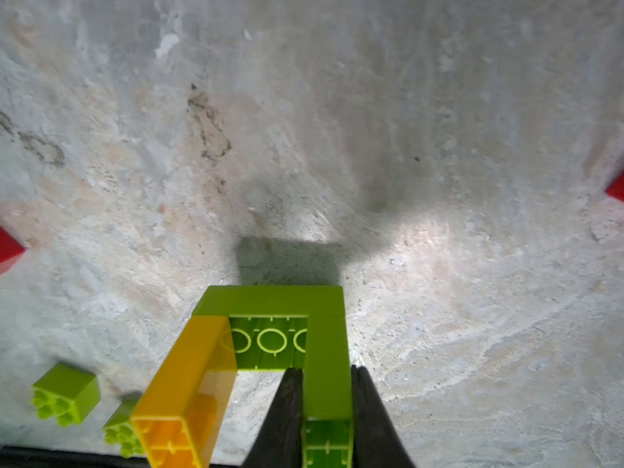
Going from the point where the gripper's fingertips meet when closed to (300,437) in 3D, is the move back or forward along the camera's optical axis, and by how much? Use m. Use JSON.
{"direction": "back", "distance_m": 0.020}

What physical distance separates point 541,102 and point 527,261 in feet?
0.200

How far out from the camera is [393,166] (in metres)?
0.104

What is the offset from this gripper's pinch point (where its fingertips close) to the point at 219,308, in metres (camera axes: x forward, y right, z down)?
(0.014, -0.042, -0.021)

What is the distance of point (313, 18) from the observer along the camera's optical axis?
8.9cm

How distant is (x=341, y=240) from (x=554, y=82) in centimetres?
9.3

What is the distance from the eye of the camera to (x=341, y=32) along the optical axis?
89mm

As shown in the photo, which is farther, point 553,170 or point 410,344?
point 410,344

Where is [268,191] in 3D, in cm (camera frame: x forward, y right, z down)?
(11.9, -1.9, -1.8)

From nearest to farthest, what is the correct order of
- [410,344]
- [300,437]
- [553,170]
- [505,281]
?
[300,437], [553,170], [505,281], [410,344]

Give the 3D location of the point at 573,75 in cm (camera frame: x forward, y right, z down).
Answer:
(8.3, 8.7, -4.9)

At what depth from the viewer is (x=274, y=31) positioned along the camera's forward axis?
92mm

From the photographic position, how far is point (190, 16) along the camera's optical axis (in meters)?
0.096

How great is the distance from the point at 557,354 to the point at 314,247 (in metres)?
0.136

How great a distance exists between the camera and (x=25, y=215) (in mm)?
146

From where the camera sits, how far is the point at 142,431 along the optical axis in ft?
0.255

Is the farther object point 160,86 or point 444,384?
point 444,384

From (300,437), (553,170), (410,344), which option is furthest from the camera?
(410,344)

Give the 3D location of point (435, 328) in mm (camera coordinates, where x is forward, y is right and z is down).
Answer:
(135, 64, 46)

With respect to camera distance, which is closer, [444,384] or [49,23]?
[49,23]

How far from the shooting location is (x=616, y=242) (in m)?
0.103

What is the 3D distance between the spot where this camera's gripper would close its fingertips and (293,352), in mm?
21

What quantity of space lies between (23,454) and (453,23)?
1.579 ft

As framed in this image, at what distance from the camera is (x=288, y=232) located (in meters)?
0.125

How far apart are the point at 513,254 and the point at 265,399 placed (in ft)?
0.564

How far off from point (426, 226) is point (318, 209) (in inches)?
1.87

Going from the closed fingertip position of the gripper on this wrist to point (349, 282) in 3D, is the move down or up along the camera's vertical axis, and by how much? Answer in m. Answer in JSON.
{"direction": "up", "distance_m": 0.027}
